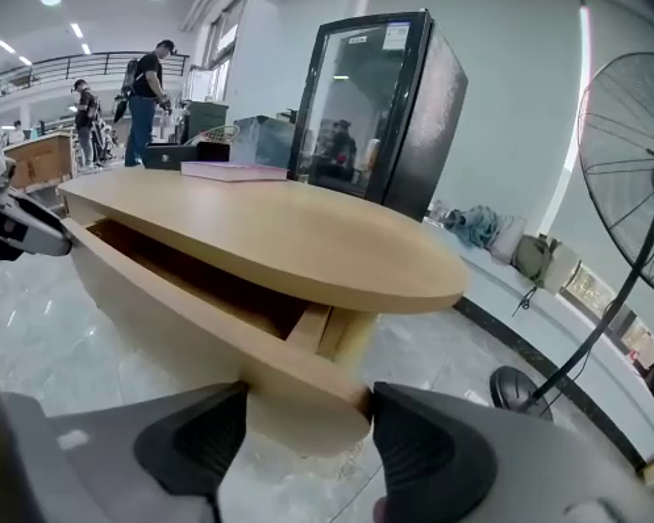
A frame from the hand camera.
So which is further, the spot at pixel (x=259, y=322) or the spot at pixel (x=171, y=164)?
The spot at pixel (x=171, y=164).
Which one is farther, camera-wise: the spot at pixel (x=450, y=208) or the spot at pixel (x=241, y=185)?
The spot at pixel (x=450, y=208).
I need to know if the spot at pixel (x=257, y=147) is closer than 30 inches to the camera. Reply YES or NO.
NO.
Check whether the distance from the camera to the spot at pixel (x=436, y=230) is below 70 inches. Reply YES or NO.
YES.
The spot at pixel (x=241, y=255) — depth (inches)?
4.4 inches.
